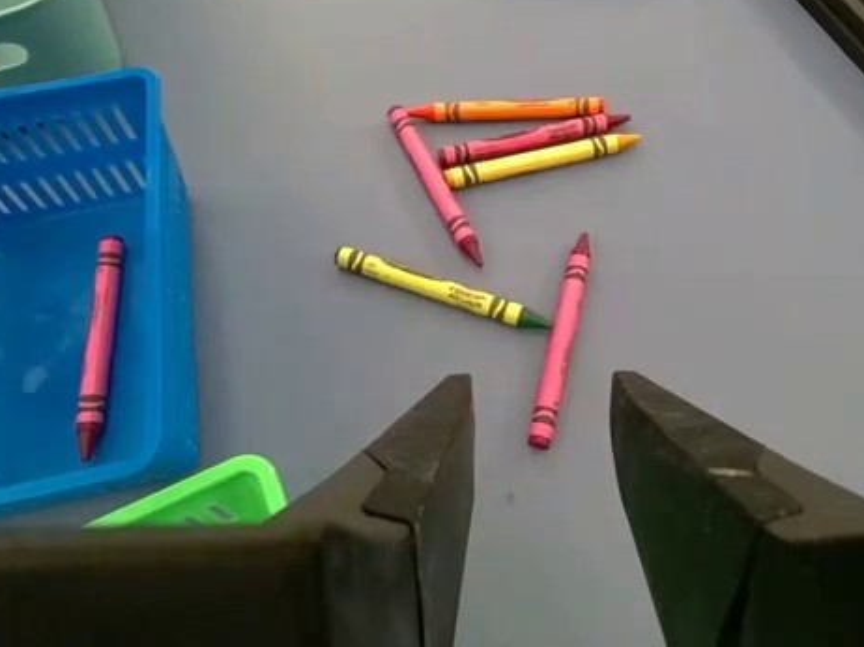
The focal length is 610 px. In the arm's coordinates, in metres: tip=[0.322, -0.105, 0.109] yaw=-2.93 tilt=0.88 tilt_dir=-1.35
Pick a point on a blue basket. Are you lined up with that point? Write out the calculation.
Blue basket: pixel (32, 171)
Where the gripper would land if lowered vertically: (515, 527)
Gap right in the image: about -0.192 m
Gap up in the image: about 0.128 m
Image right, in the arm's axes = (cos(yaw), sin(yaw)) = (cos(-2.93), sin(-2.93)) = (-0.978, -0.210)
Image up, in the arm's axes = (-sin(yaw), cos(yaw)) = (0.210, -0.978)
Move = gap right * image right + gap up * image up = -0.192 * (-0.978, -0.210) + 0.128 * (0.210, -0.978) = (0.215, -0.085) m
New position = tip + move = (0.322, -0.105) + (0.215, -0.085) = (0.537, -0.190) m
Distance to move = sqrt(0.215^2 + (-0.085)^2) = 0.231 m
Lined up (within 0.02 m)? 0.231 >= 0.02, so no
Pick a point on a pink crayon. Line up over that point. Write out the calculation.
Pink crayon: pixel (552, 382)
Where the gripper would land if lowered vertically: (515, 527)
Gap right in the image: about 0.015 m
Gap up in the image: about 0.049 m
Image right, in the arm's axes = (cos(yaw), sin(yaw)) = (cos(-2.93), sin(-2.93)) = (-0.978, -0.210)
Image up, in the arm's axes = (-sin(yaw), cos(yaw)) = (0.210, -0.978)
Move = gap right * image right + gap up * image up = 0.015 * (-0.978, -0.210) + 0.049 * (0.210, -0.978) = (-0.004, -0.051) m
New position = tip + move = (0.322, -0.105) + (-0.004, -0.051) = (0.318, -0.156) m
Distance to move = sqrt((-0.004)^2 + (-0.051)^2) = 0.051 m
Already lined up (within 0.02 m)? 0.051 >= 0.02, so no
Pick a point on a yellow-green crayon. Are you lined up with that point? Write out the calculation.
Yellow-green crayon: pixel (358, 262)
Where the gripper would land if lowered vertically: (515, 527)
Gap right in the image: about -0.062 m
Gap up in the image: about 0.099 m
Image right, in the arm's axes = (cos(yaw), sin(yaw)) = (cos(-2.93), sin(-2.93)) = (-0.978, -0.210)
Image up, in the arm's axes = (-sin(yaw), cos(yaw)) = (0.210, -0.978)
Move = gap right * image right + gap up * image up = -0.062 * (-0.978, -0.210) + 0.099 * (0.210, -0.978) = (0.081, -0.084) m
New position = tip + move = (0.322, -0.105) + (0.081, -0.084) = (0.403, -0.189) m
Distance to move = sqrt(0.081^2 + (-0.084)^2) = 0.117 m
Lined up (within 0.02 m)? 0.117 >= 0.02, so no
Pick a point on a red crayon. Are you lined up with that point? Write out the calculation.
Red crayon: pixel (586, 126)
Where the gripper would land if lowered vertically: (515, 527)
Gap right in the image: about 0.035 m
Gap up in the image: about 0.172 m
Image right, in the arm's axes = (cos(yaw), sin(yaw)) = (cos(-2.93), sin(-2.93)) = (-0.978, -0.210)
Image up, in the arm's axes = (-sin(yaw), cos(yaw)) = (0.210, -0.978)
Move = gap right * image right + gap up * image up = 0.035 * (-0.978, -0.210) + 0.172 * (0.210, -0.978) = (0.002, -0.176) m
New position = tip + move = (0.322, -0.105) + (0.002, -0.176) = (0.324, -0.281) m
Distance to move = sqrt(0.002^2 + (-0.176)^2) = 0.176 m
Lined up (within 0.02 m)? 0.176 >= 0.02, so no
